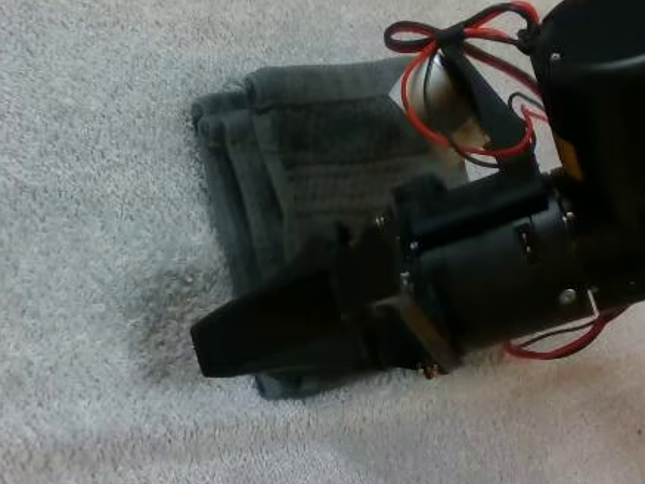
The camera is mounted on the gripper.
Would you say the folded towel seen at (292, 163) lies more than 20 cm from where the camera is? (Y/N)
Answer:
Y
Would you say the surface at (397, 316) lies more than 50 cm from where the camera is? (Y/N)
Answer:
N
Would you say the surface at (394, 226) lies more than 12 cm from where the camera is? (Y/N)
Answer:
Y
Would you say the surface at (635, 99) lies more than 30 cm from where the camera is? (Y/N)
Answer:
N
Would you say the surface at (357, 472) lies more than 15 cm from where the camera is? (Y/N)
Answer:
Y
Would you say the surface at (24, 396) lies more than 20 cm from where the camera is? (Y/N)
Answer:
Y
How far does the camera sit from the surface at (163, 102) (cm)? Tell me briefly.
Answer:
Somewhere near 32.5 cm.
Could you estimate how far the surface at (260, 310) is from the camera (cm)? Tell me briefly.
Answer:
It's 24.4 cm away.
